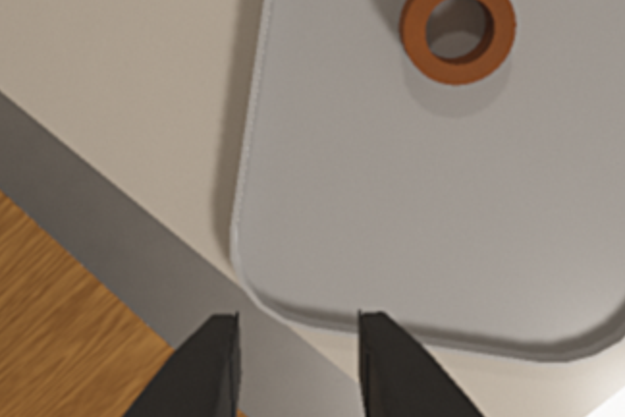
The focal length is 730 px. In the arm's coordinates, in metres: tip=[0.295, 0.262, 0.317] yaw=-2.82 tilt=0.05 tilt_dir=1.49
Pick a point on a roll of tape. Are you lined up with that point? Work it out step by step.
Roll of tape: at (483, 51)
Where the gripper would land: (302, 99)
Offset right in the picture: about 0.085 m
Offset up in the picture: about 0.025 m
Picture right, in the arm's axes = (cos(yaw), sin(yaw)) = (cos(-2.82), sin(-2.82)) = (-0.949, -0.316)
Picture up, in the arm's axes = (-sin(yaw), cos(yaw)) = (0.316, -0.949)
Move = offset right * picture right + offset up * picture up = 0.085 * (-0.949, -0.316) + 0.025 * (0.316, -0.949) = (-0.073, -0.051) m
Target = tip + move = (0.295, 0.262) + (-0.073, -0.051) = (0.222, 0.211) m
Length of the move = sqrt((-0.073)^2 + (-0.051)^2) = 0.089 m
Lined up (within 0.02 m)? 0.089 >= 0.02, so no
